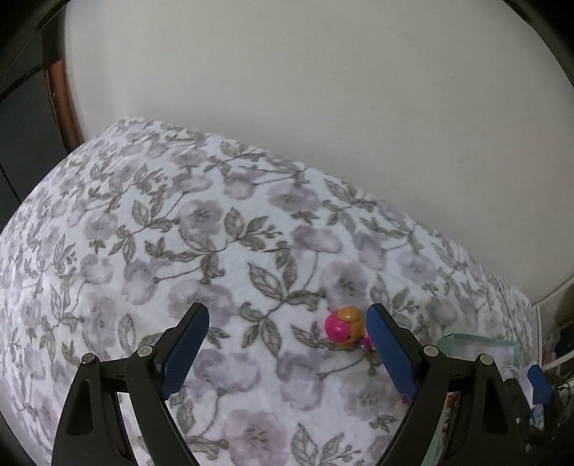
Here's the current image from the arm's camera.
pixel <388, 232> distance to camera - 31.5 centimetres
distance pixel <422, 222> to pixel <274, 82> - 36.3 centimetres
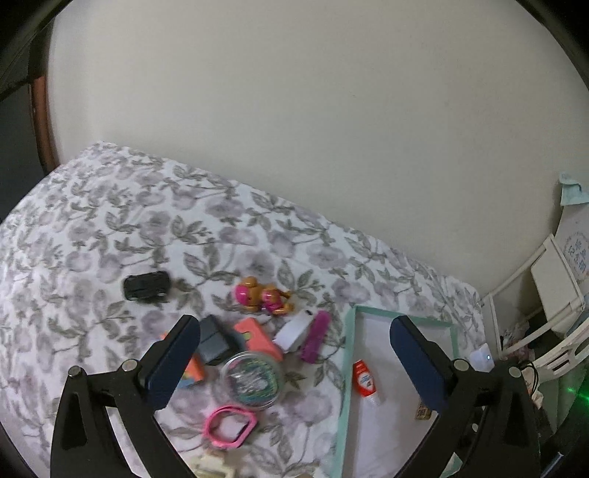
pixel <141, 197> distance to camera - 37.9 centimetres
distance pixel <397, 292> to pixel <406, 112> - 33.4 centimetres
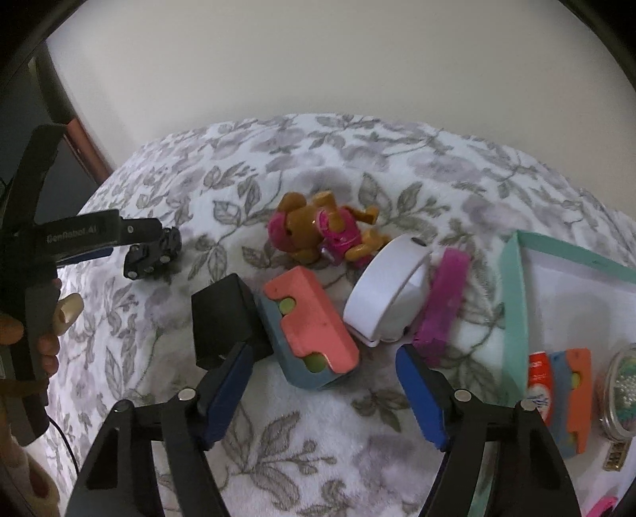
pixel <146, 170> distance to camera - 36.9 centimetres
distance pixel <119, 316> to pixel <146, 170> - 35.6 centimetres
